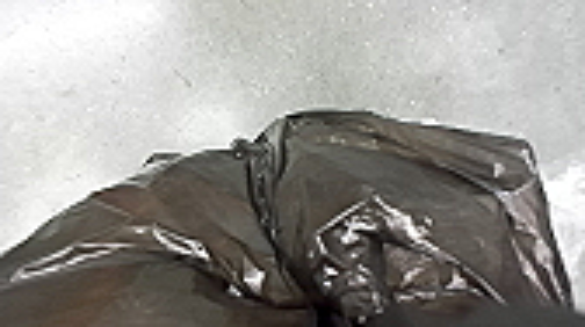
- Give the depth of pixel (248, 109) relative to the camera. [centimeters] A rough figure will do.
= 71
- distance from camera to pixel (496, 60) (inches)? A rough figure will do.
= 41
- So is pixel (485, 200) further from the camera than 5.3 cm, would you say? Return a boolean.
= true
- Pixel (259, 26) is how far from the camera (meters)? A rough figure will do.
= 0.72
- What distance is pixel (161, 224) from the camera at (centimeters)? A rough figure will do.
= 12
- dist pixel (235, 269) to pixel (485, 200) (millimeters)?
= 102
